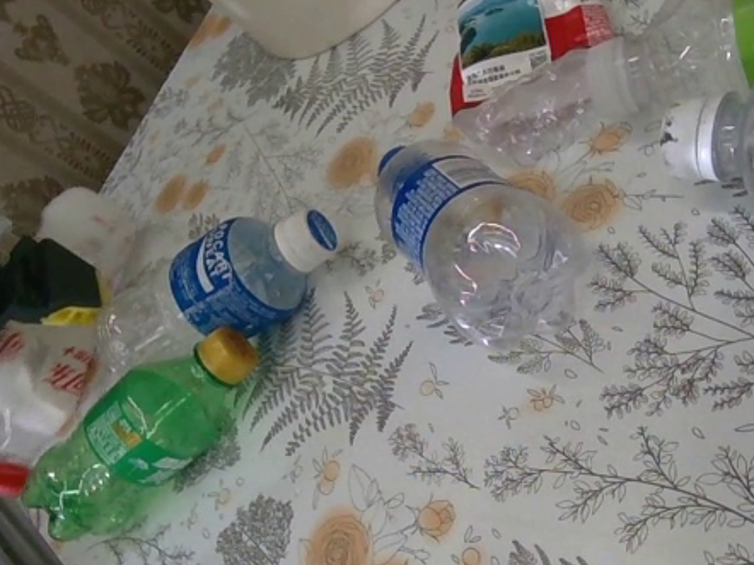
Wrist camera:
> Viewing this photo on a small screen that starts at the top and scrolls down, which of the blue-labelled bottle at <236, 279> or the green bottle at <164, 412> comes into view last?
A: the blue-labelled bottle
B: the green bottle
B
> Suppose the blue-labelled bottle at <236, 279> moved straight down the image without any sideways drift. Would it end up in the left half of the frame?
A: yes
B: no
A
